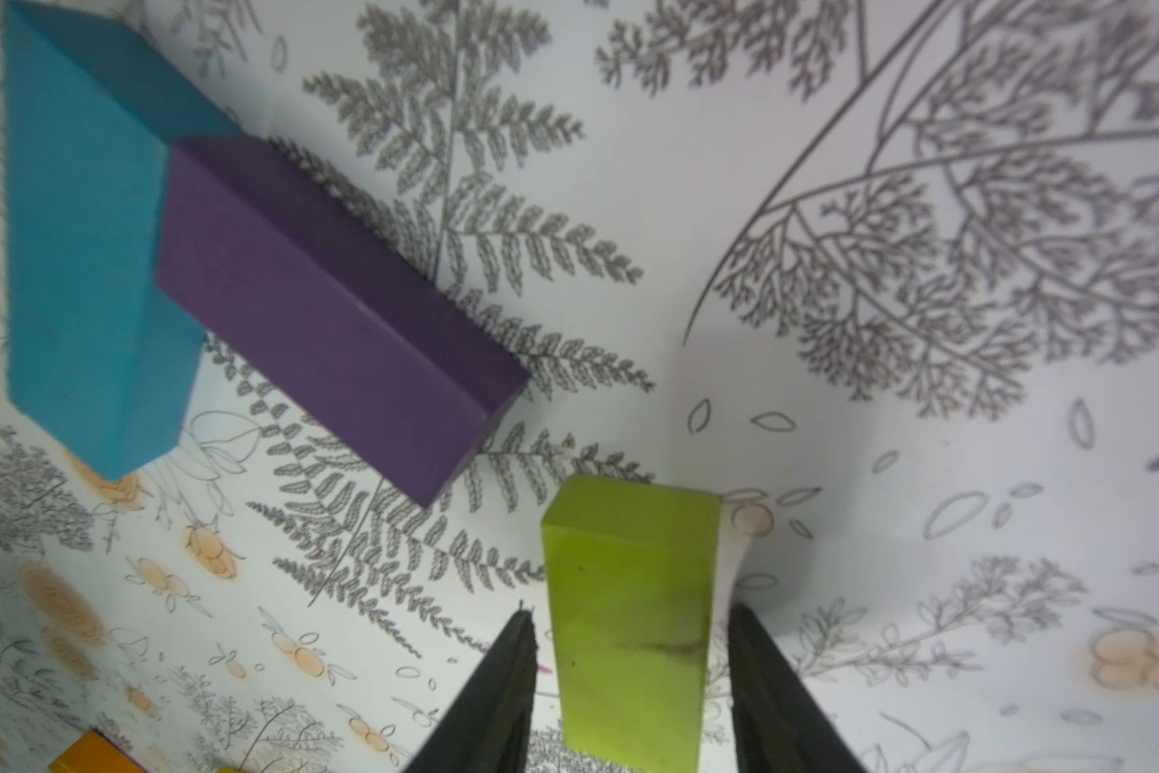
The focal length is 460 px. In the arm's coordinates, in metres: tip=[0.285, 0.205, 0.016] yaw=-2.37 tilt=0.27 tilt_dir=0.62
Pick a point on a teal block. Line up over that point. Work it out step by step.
Teal block: at (102, 104)
Going straight down, the gripper lands at: (628, 634)
Error right in the image ≈ -0.079 m
Error up in the image ≈ 0.091 m
Image right, in the arm's axes = (cos(yaw), sin(yaw)) = (cos(-2.37), sin(-2.37)) = (-0.717, -0.697)
Image up, in the arm's axes = (-sin(yaw), cos(yaw)) = (0.697, -0.717)
Move = error right × image right + error up × image up = -0.079 × (-0.717, -0.697) + 0.091 × (0.697, -0.717) = (0.120, -0.010) m
New position = tip + move = (0.285, 0.205) + (0.120, -0.010) = (0.405, 0.195) m
Distance to move = √(0.120² + (-0.010)²) = 0.120 m
Lined up before the move (within 0.02 m)? 0.120 ≥ 0.02, so no
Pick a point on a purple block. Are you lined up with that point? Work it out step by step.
Purple block: at (269, 262)
Going straight down, the gripper lands at: (628, 634)
Error right in the image ≈ -0.055 m
Error up in the image ≈ 0.071 m
Image right, in the arm's axes = (cos(yaw), sin(yaw)) = (cos(-2.37), sin(-2.37)) = (-0.717, -0.697)
Image up, in the arm's axes = (-sin(yaw), cos(yaw)) = (0.697, -0.717)
Move = error right × image right + error up × image up = -0.055 × (-0.717, -0.697) + 0.071 × (0.697, -0.717) = (0.089, -0.013) m
New position = tip + move = (0.285, 0.205) + (0.089, -0.013) = (0.374, 0.192) m
Distance to move = √(0.089² + (-0.013)²) = 0.090 m
Lined up (within 0.02 m)? 0.090 ≥ 0.02, so no
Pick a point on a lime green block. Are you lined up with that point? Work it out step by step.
Lime green block: at (630, 538)
Going straight down, the gripper lands at: (628, 634)
Error right in the image ≈ 0.002 m
Error up in the image ≈ 0.029 m
Image right, in the arm's axes = (cos(yaw), sin(yaw)) = (cos(-2.37), sin(-2.37)) = (-0.717, -0.697)
Image up, in the arm's axes = (-sin(yaw), cos(yaw)) = (0.697, -0.717)
Move = error right × image right + error up × image up = 0.002 × (-0.717, -0.697) + 0.029 × (0.697, -0.717) = (0.019, -0.022) m
New position = tip + move = (0.285, 0.205) + (0.019, -0.022) = (0.304, 0.183) m
Distance to move = √(0.019² + (-0.022)²) = 0.029 m
Lined up (within 0.02 m)? 0.029 ≥ 0.02, so no
